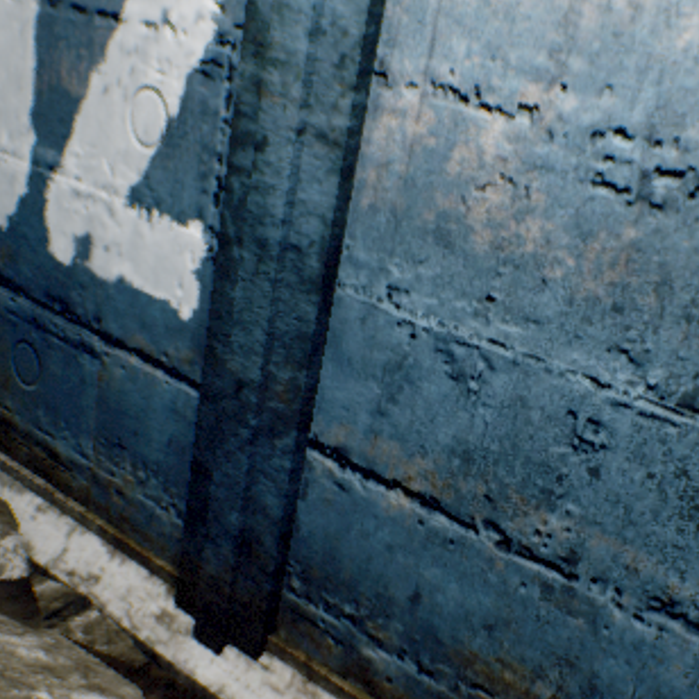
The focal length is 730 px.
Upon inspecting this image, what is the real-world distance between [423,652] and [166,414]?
2.51ft

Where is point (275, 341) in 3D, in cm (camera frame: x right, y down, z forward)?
(-12, -1, 139)

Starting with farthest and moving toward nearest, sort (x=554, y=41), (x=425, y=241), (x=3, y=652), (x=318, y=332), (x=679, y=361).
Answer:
(x=3, y=652) → (x=318, y=332) → (x=425, y=241) → (x=554, y=41) → (x=679, y=361)

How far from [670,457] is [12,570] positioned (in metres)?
1.60

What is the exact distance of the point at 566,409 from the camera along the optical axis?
1.06 meters

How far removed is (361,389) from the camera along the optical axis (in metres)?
1.32

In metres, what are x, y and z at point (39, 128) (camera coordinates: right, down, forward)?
(-0.66, -0.47, 1.83)

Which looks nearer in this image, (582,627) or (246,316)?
(582,627)

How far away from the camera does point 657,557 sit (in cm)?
99

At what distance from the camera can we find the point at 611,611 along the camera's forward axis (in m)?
1.04

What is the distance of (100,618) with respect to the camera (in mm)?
1731

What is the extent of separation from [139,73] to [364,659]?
123 centimetres

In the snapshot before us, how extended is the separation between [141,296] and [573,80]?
103 cm

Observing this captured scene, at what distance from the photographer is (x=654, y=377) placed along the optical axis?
97 centimetres

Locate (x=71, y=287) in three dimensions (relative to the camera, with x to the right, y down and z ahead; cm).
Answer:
(-61, -13, 183)

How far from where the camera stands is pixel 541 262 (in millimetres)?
1072

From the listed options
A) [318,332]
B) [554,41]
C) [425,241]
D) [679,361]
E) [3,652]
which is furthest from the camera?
[3,652]

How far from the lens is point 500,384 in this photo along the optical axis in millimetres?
1133

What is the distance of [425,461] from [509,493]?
167mm

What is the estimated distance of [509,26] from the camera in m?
1.08

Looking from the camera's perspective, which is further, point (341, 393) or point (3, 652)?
point (3, 652)

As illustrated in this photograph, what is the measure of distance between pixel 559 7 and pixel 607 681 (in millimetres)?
1004

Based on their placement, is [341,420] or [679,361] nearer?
[679,361]
